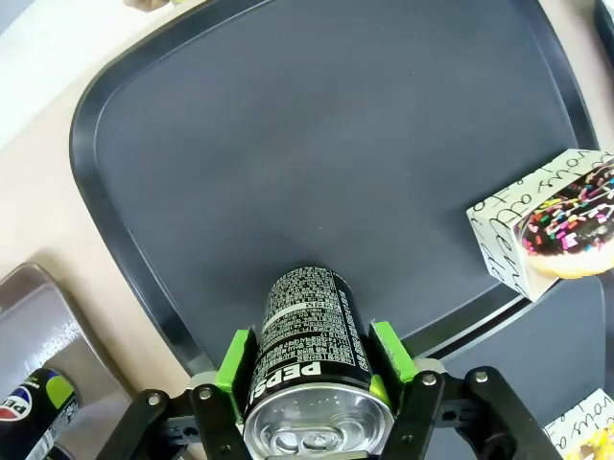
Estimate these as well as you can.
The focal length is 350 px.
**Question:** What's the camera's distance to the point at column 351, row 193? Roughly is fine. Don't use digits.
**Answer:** Eight inches.

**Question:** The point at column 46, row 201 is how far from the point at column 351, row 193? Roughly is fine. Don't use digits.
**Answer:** Eight inches.

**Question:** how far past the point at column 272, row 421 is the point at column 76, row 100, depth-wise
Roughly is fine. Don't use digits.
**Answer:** Four inches.

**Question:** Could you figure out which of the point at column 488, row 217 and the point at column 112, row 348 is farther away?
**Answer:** The point at column 112, row 348.

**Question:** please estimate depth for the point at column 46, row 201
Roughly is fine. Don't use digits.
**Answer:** Eight inches.

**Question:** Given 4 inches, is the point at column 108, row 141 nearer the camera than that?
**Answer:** No.

